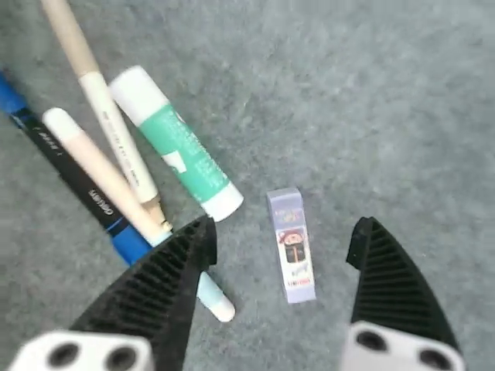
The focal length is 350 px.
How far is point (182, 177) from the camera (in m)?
0.168
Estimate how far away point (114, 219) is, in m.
0.177
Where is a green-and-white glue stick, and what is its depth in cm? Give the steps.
Pixel: (136, 93)
Edge pixels: (121, 74), (230, 213)
Size in pixels = √((230 − 121)² + (213 − 74)²) = 177 px
Actual size ≈ 8.2 cm
Distance = focal length × actual size / size in pixels = 350 × 8.2 / 177 = 16.2 cm
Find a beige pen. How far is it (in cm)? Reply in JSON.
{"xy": [104, 100], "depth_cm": 16.5}
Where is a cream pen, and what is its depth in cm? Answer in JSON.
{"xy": [57, 120], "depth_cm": 16.7}
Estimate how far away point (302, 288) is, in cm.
18.6
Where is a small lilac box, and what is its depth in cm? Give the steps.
Pixel: (284, 201)
Edge pixels: (283, 188), (303, 300)
Size in pixels = √((303 − 283)² + (300 − 188)²) = 114 px
Actual size ≈ 6.1 cm
Distance = focal length × actual size / size in pixels = 350 × 6.1 / 114 = 18.7 cm
